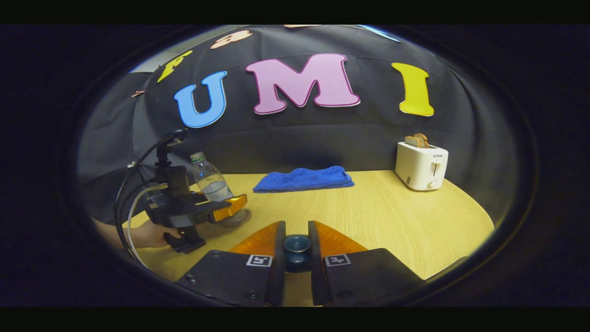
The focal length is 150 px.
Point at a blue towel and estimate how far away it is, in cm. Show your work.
Position in the image: (304, 179)
Endpoints: (259, 182), (349, 176)
Apparent span = sqrt((349 - 259)^2 + (182 - 176)^2) = 90 px
Actual span: about 32.9 cm
Distance from the camera = focal length * actual span / apparent span = 150 * 32.9 / 90 = 54.8 cm
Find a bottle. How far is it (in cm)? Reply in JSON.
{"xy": [209, 180], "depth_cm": 23.7}
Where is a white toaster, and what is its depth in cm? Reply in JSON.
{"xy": [421, 162], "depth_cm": 30.3}
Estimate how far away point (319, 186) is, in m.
0.47
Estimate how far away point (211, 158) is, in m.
0.64
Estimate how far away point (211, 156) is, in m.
0.63
